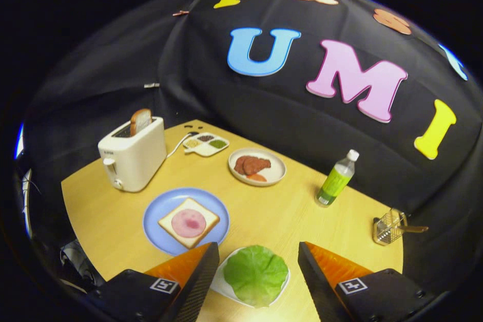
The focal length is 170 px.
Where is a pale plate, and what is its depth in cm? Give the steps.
Pixel: (275, 177)
Opposite edges: (228, 163), (286, 172)
Apparent span = √((286 - 228)² + (172 - 163)²) = 59 px
Physical span ≈ 20.0 cm
Distance from the camera = focal length × physical span / apparent span = 170 × 20.0 / 59 = 57.6 cm
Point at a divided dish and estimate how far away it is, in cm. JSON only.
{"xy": [207, 143], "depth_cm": 62.0}
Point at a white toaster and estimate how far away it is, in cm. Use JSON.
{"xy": [132, 156], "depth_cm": 30.6}
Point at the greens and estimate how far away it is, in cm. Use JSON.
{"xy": [255, 273], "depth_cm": 27.2}
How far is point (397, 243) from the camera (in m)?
0.389
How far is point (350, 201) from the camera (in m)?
0.534
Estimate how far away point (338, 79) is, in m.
0.462
